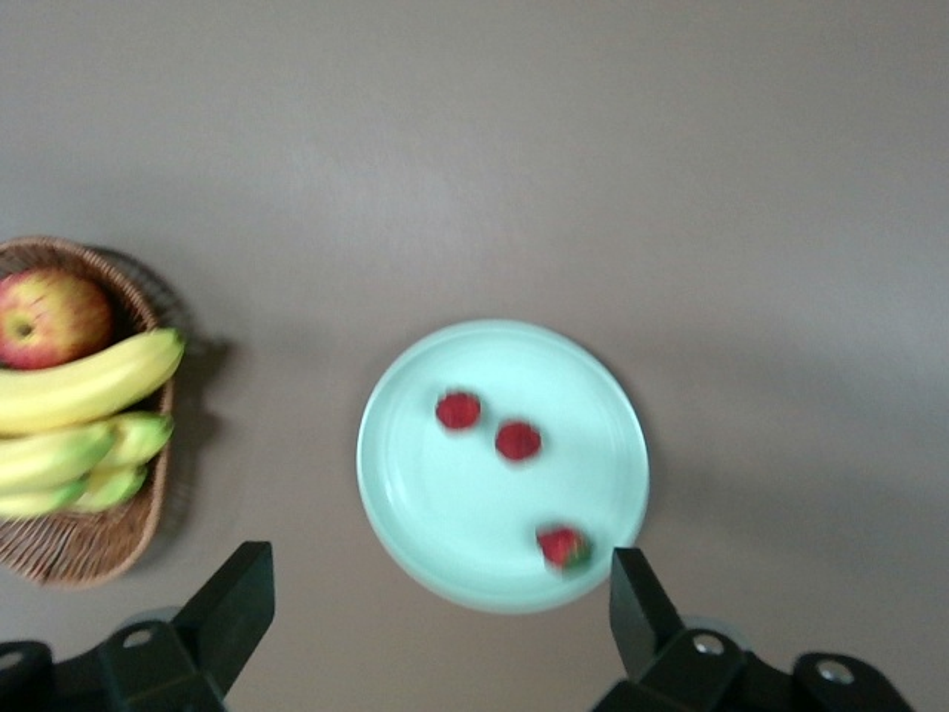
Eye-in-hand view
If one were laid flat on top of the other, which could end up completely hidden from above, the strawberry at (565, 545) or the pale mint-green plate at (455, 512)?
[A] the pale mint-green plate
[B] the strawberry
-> B
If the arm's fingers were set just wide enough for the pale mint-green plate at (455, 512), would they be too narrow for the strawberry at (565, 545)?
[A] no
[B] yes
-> A
